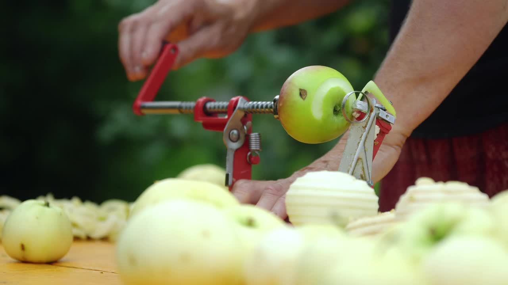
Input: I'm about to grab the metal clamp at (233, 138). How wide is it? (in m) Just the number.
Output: 0.021
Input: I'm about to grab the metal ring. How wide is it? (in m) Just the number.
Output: 0.026
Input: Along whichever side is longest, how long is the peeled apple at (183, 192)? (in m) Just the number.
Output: 0.064
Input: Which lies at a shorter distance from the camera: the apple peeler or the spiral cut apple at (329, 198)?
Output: spiral cut apple
